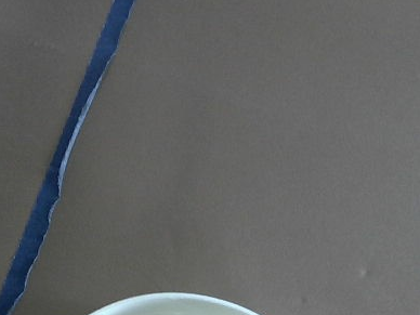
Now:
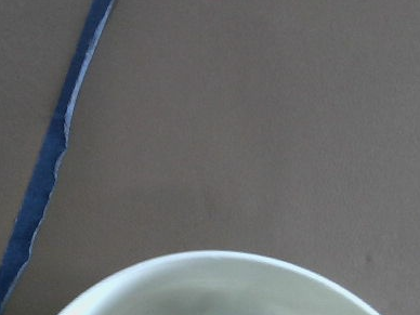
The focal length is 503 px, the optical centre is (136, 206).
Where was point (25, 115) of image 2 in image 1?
[25, 167]
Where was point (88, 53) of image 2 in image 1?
[80, 117]
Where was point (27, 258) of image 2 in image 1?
[23, 289]
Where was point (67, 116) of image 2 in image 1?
[61, 170]
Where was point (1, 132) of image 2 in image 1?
[4, 181]
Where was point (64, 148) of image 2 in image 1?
[57, 197]
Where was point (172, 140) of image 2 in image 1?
[148, 194]
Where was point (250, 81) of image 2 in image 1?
[214, 149]
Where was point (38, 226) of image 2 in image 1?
[33, 263]
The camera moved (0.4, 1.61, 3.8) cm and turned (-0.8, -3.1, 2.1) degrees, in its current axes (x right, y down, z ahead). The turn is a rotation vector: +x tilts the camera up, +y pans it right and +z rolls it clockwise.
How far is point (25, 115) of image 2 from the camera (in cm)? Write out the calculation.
Same point in image 1: (25, 167)
Lens distortion: small
With the camera's turn undone = (25, 167) rotated by (0.8, 3.1, -2.1) degrees = (52, 164)
Shift in y = 164 − 115 = 49 px
Pixels from centre = 164 − 206 = -42 px
Depth = (focal length × move down − pixels from centre × move ahead) ÷ shift = (503 × 1.61 − (-42) × 3.8) ÷ 49 = (809.83 − (-159.6)) ÷ 49 = 969.43 ÷ 49 = 19.8 cm
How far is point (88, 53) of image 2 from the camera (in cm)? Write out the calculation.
Same point in image 1: (80, 117)
Lens distortion: small
With the camera's turn undone = (80, 117) rotated by (0.8, 3.1, -2.1) degrees = (104, 112)
Shift in y = 112 − 53 = 59 px
Pixels from centre = 112 − 206 = -94 px
Depth = (focal length × move down − pixels from centre × move ahead) ÷ shift = (503 × 1.61 − (-94) × 3.8) ÷ 59 = (809.83 − (-357.2)) ÷ 59 = 1167.03 ÷ 59 = 19.8 cm
